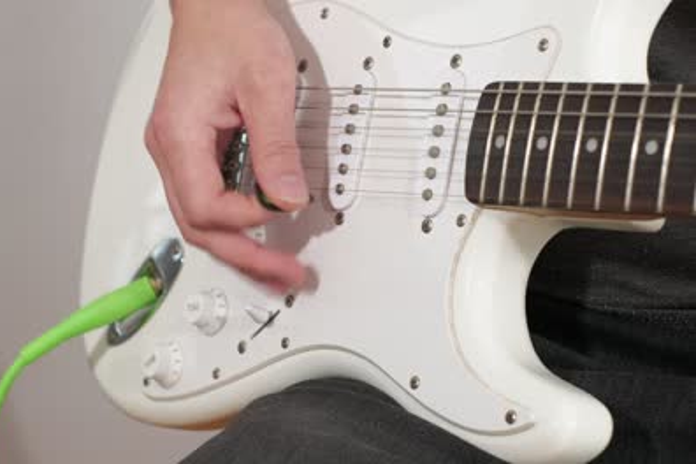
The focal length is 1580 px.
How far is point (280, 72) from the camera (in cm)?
75.7
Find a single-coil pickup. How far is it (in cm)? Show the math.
Pixel: (334, 137)
Edges: (333, 206), (338, 85)
Size in the image = √((338 − 333)² + (206 − 85)²) = 121 px
True size ≈ 6.0 cm
Depth = focal length × true size / size in the image = 1580 × 6.0 / 121 = 78.3 cm
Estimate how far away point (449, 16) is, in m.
0.747
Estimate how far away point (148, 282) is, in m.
0.859
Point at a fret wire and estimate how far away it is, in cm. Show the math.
Pixel: (668, 148)
Edges: (659, 213), (679, 85)
Size in the image = √((679 − 659)² + (213 − 85)²) = 130 px
True size ≈ 5.2 cm
Depth = focal length × true size / size in the image = 1580 × 5.2 / 130 = 63.2 cm
